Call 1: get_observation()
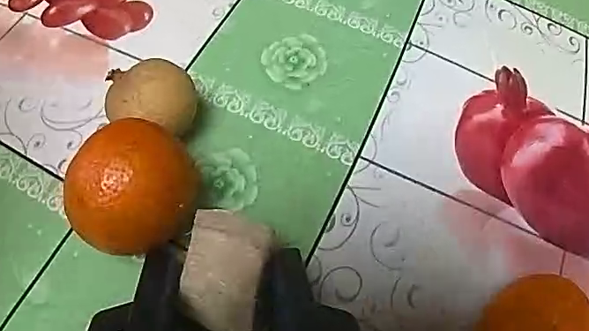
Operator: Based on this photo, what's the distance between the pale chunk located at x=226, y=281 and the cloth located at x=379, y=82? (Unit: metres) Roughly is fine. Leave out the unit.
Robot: 0.09
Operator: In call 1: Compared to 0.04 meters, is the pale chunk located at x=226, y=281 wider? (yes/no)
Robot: no
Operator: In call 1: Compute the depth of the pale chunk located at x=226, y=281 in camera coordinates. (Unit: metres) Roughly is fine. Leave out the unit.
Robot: 0.11
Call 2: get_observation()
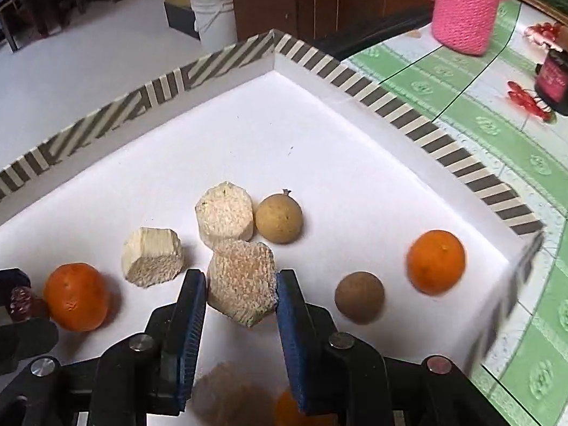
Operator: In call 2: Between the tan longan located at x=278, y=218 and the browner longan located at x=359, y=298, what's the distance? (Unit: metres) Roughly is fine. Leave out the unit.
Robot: 0.05
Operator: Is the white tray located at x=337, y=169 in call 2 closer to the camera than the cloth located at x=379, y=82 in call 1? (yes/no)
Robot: no
